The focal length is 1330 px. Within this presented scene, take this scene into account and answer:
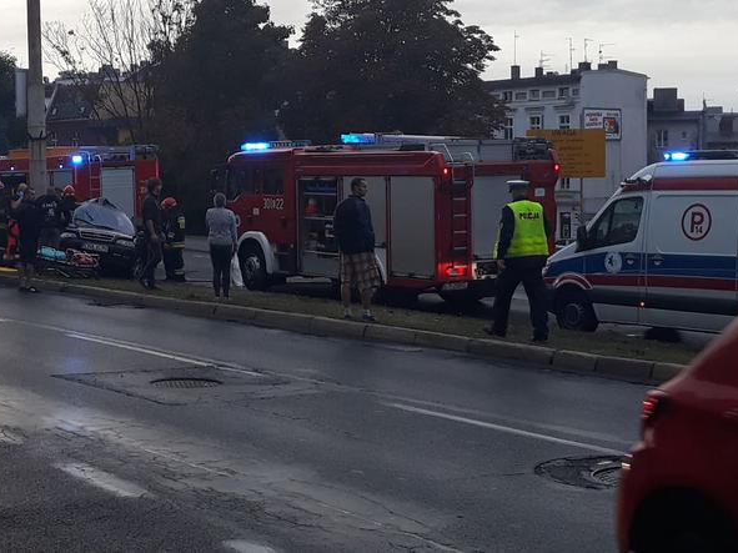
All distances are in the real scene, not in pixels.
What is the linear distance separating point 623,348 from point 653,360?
2.76ft

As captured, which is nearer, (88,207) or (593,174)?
(88,207)

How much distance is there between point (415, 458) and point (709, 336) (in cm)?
912

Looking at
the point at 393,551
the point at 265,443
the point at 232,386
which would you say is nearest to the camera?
the point at 393,551

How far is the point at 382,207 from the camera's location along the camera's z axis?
21.1 m

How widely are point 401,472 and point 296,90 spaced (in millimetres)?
44106

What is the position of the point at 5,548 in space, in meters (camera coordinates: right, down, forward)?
(-1.81, 1.36, 6.53)

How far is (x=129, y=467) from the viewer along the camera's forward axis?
8.48m

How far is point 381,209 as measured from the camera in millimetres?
21129

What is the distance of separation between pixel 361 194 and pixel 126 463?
924 cm

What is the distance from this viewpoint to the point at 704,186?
15.8 m

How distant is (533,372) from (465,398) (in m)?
2.03

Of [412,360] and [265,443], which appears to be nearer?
[265,443]

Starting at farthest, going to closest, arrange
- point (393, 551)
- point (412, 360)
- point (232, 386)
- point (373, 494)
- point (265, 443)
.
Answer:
point (412, 360) > point (232, 386) > point (265, 443) > point (373, 494) > point (393, 551)

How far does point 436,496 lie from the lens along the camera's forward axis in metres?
7.86

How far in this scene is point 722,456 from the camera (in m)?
5.08

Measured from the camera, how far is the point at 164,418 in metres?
10.3

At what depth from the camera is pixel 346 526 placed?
23.3 ft

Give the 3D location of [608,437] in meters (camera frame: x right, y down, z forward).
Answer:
(1.74, 1.17, 9.84)

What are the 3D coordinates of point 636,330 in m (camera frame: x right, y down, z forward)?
(3.57, 0.72, 18.11)

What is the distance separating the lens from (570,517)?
739 cm

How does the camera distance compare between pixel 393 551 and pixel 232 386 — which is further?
pixel 232 386

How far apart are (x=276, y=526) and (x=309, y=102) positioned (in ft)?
148
